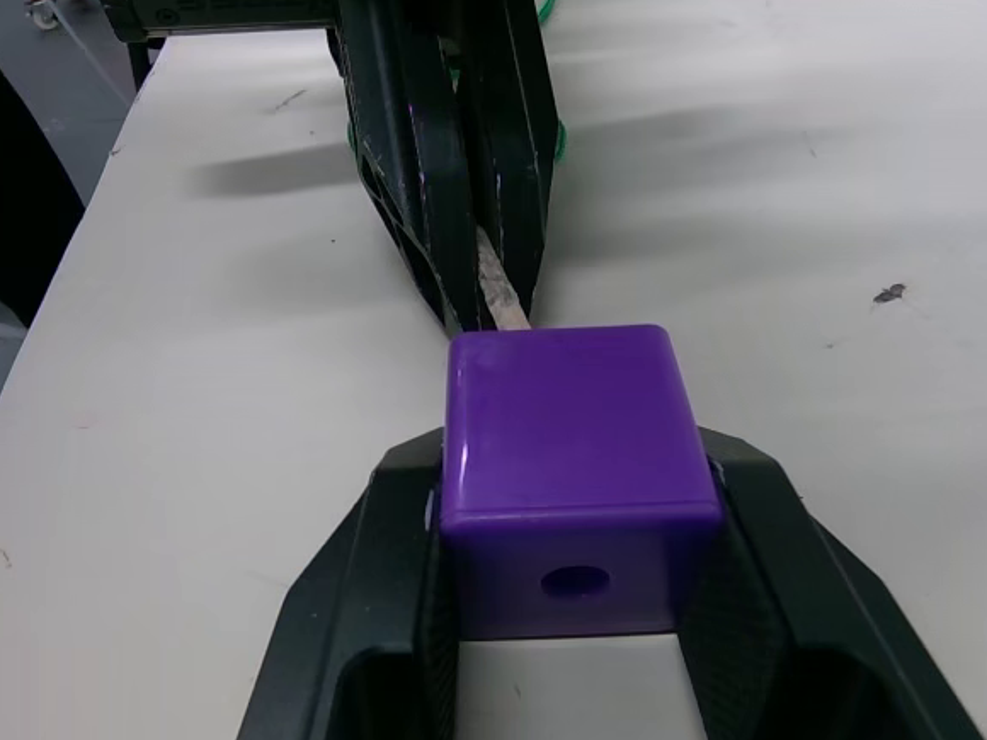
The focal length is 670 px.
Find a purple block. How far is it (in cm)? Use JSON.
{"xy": [582, 518], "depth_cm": 6.6}
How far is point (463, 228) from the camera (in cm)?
10.0
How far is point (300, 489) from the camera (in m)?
0.10
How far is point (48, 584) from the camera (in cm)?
9.3
